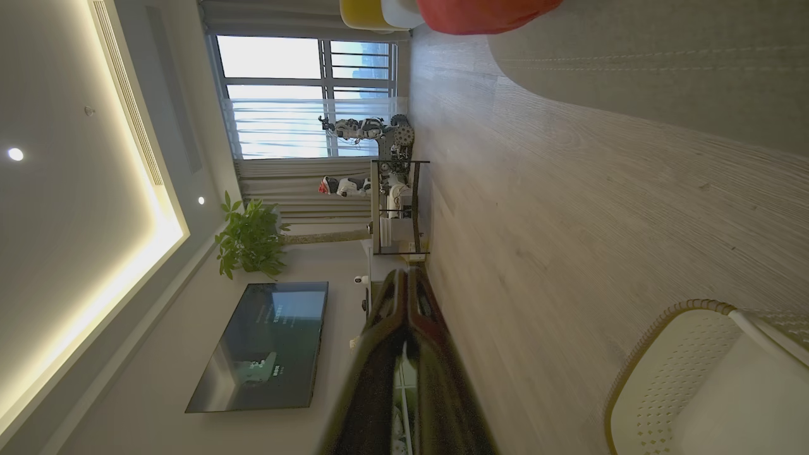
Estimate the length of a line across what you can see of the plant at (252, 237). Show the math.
True size: about 74.4 cm
Edges: (218, 234), (284, 241)
Apparent size = sqrt((284 - 218)^2 + (241 - 234)^2) = 66 px
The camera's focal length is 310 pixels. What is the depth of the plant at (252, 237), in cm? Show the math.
Depth = focal length * true size / apparent size = 310 * 74.4 / 66 = 349.5 cm
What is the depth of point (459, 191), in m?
1.708
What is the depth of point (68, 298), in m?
2.266
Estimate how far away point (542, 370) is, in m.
0.919
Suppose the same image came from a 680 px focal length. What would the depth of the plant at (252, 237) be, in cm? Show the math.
Depth = focal length * true size / apparent size = 680 * 74.4 / 66 = 766.5 cm
